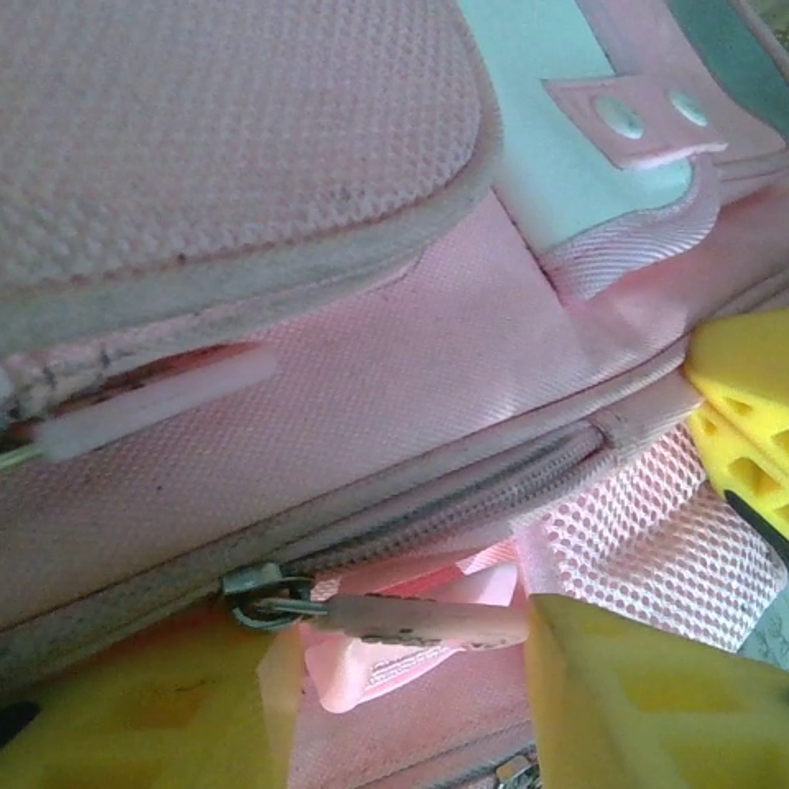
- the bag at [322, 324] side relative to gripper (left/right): left
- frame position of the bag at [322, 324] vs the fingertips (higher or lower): higher
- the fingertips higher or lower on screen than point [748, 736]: higher
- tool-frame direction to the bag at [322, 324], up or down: up
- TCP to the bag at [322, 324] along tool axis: 1.7 cm
